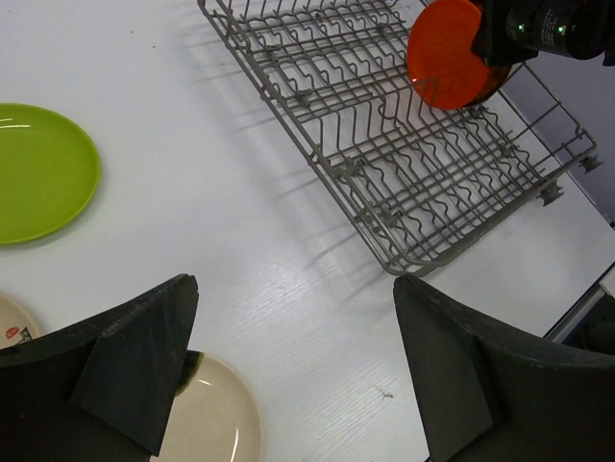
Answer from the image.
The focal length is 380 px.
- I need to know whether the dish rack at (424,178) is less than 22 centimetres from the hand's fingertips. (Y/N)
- N
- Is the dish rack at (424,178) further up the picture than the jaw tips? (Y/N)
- Y
